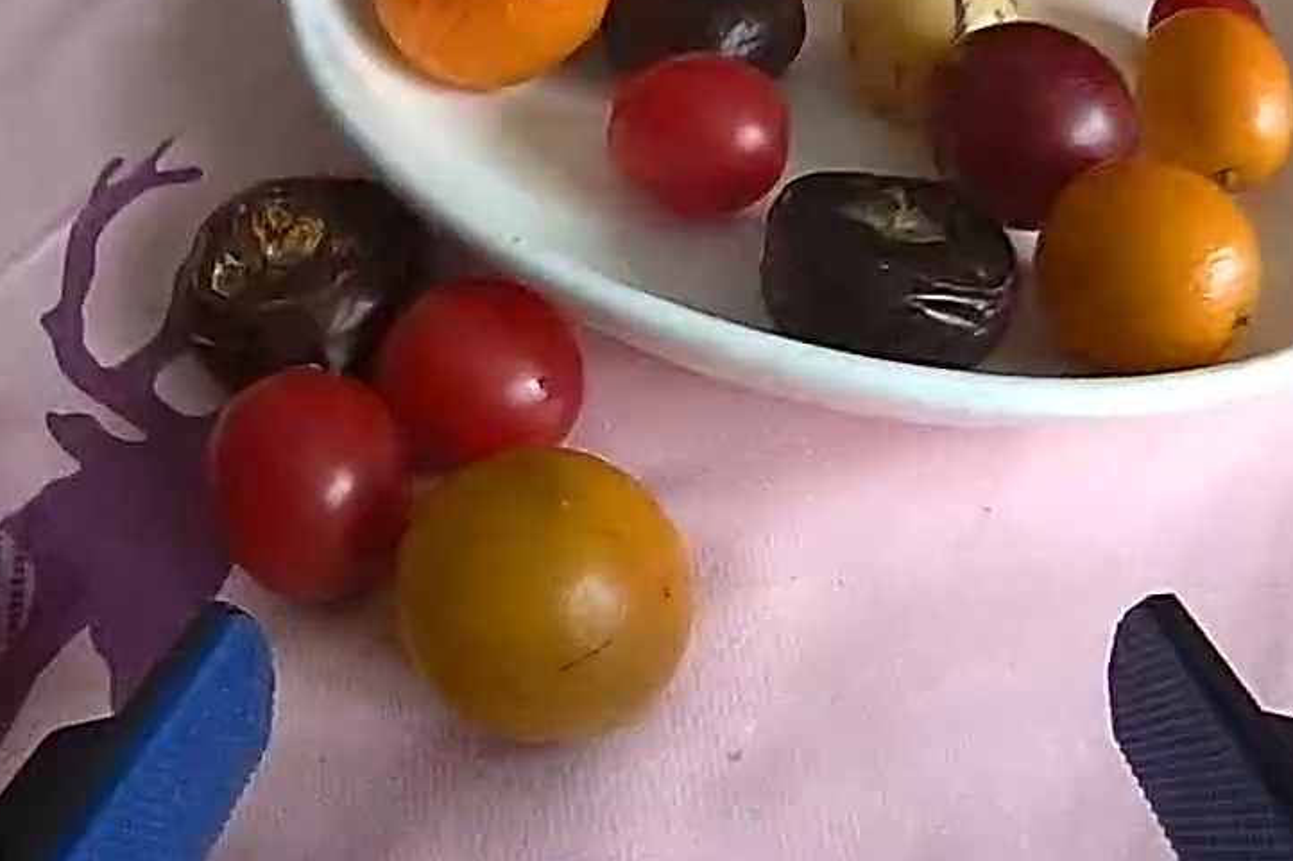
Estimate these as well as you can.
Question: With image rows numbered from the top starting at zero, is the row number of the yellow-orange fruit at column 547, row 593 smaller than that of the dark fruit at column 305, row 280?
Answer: no

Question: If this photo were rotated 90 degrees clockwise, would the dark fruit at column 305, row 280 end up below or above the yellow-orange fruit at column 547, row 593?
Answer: above

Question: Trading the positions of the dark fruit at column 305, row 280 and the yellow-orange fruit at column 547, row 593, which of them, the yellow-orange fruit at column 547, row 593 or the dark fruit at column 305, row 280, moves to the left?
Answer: the yellow-orange fruit

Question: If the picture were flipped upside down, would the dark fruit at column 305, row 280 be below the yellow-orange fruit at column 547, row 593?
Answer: yes

